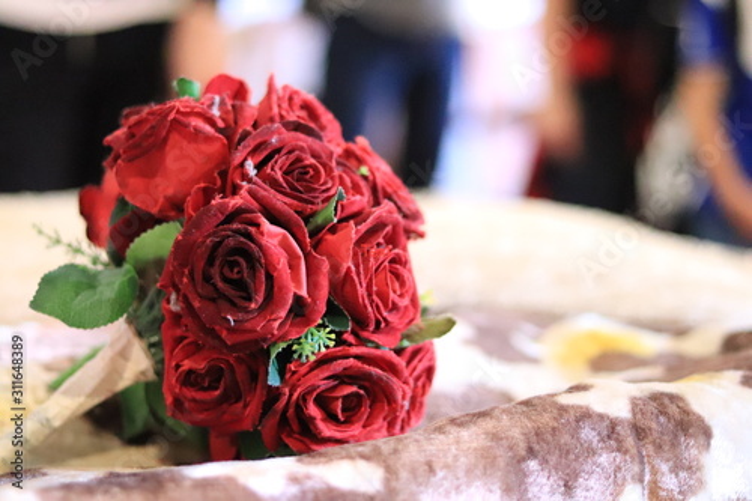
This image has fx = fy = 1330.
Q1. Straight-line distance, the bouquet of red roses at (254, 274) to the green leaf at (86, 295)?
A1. Best guess: 11.1 cm.

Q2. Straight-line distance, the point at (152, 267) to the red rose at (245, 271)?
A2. Best guess: 8.9 cm.

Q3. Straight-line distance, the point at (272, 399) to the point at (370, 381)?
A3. Best guess: 5.1 cm.

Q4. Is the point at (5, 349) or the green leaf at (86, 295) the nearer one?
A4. The green leaf at (86, 295), I think.

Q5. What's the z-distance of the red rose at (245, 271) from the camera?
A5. Roughly 63.6 cm.

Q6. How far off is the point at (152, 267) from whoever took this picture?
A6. 70.4 cm from the camera.

